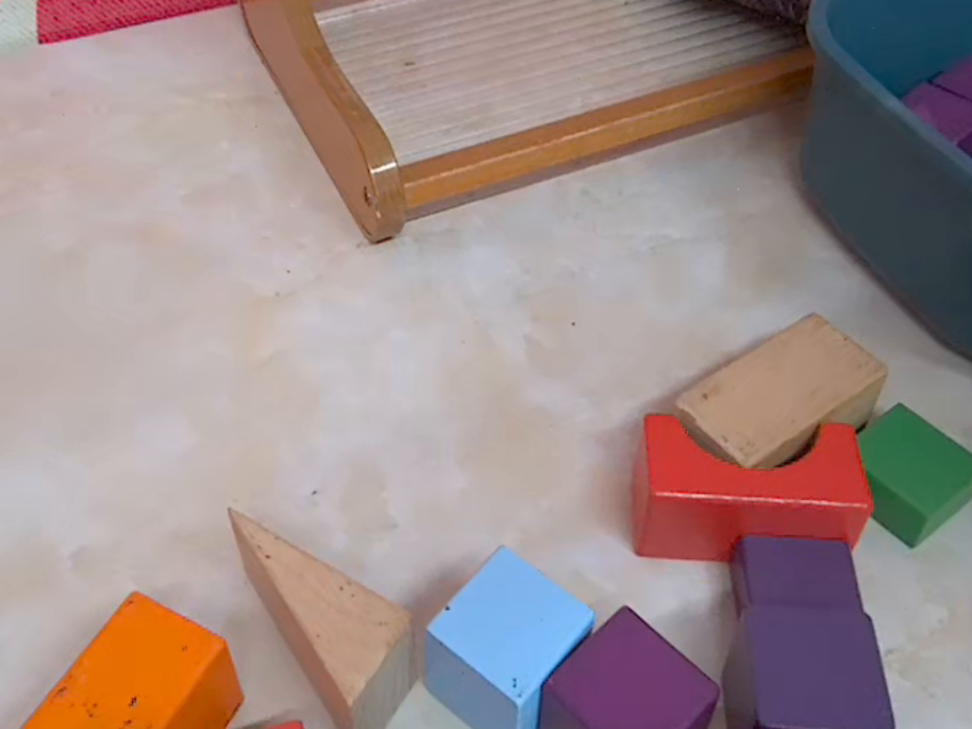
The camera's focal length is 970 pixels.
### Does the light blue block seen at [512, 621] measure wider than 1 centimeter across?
yes

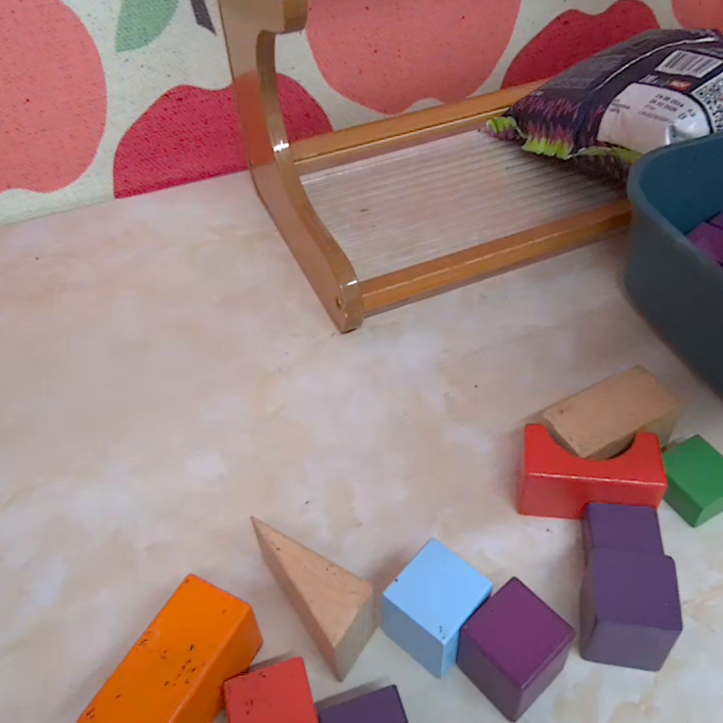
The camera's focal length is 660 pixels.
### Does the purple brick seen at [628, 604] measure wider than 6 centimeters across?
no

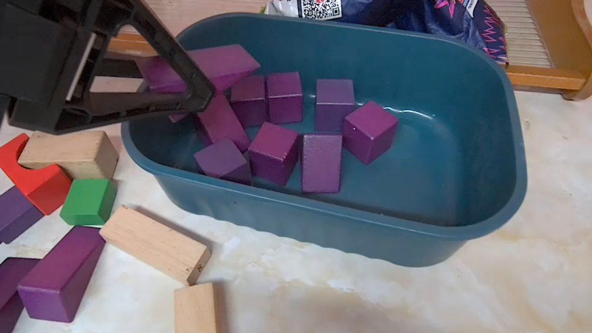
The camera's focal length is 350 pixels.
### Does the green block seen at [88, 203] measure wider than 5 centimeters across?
no

